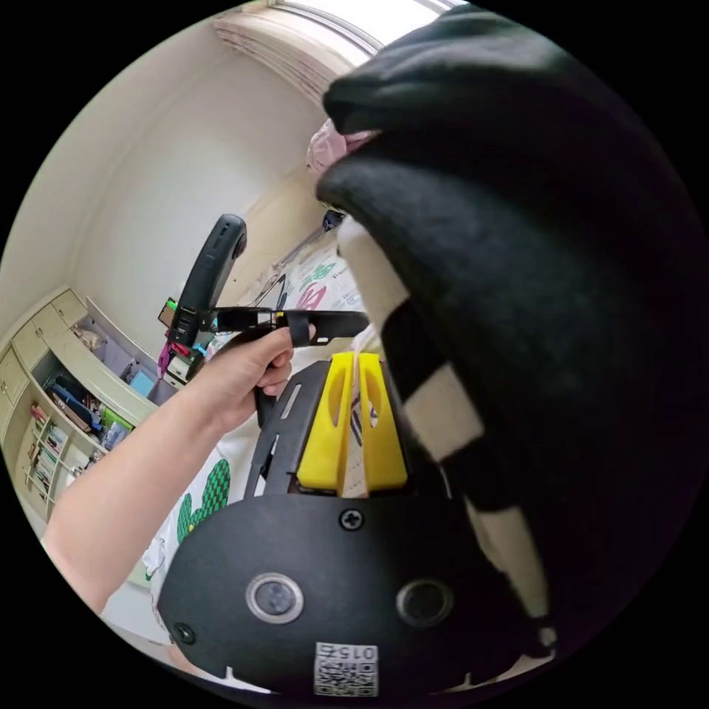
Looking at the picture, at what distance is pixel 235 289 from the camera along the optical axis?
3378 millimetres
